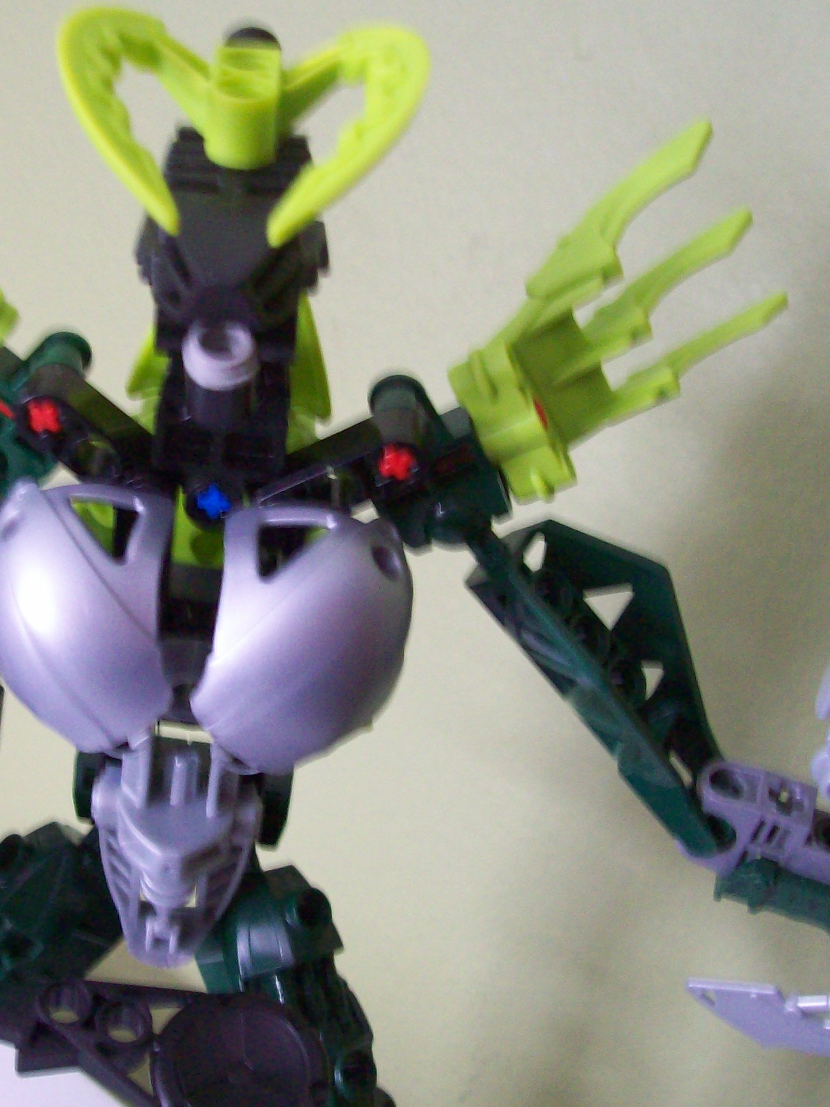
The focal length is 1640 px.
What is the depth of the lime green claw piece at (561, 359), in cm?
20.9
